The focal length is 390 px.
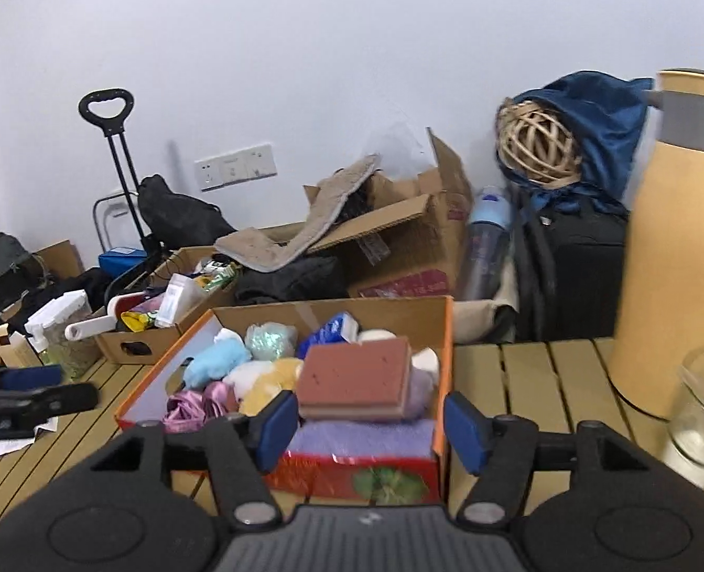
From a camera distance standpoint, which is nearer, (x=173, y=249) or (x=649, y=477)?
(x=649, y=477)

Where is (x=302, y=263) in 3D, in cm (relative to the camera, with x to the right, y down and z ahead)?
(-7.0, -3.2, 55.4)

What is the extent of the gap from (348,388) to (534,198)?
60.8 centimetres

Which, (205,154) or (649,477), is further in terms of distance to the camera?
(205,154)

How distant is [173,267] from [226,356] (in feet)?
1.405

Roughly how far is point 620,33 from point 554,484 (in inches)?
39.69

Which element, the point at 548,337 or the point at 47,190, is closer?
the point at 548,337

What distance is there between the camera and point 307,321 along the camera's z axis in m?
0.491

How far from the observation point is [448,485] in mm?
290

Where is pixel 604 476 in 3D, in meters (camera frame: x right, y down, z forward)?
(0.048, 0.036, 0.057)

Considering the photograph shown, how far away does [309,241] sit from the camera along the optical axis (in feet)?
1.986

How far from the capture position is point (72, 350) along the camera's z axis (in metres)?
0.560

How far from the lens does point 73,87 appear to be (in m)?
0.998

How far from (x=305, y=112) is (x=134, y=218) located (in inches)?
20.13

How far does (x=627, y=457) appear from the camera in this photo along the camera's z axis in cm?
6.4

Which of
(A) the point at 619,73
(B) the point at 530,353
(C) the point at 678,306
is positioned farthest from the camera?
(A) the point at 619,73

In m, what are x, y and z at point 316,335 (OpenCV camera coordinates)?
(-0.043, 0.060, 0.469)

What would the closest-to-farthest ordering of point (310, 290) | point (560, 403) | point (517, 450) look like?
point (517, 450), point (560, 403), point (310, 290)

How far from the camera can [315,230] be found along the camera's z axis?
2.060 feet

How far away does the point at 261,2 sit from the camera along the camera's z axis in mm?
809

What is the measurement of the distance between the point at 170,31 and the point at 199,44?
0.127 m

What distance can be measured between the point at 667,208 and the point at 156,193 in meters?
1.006

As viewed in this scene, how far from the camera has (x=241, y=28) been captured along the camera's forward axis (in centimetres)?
85.2
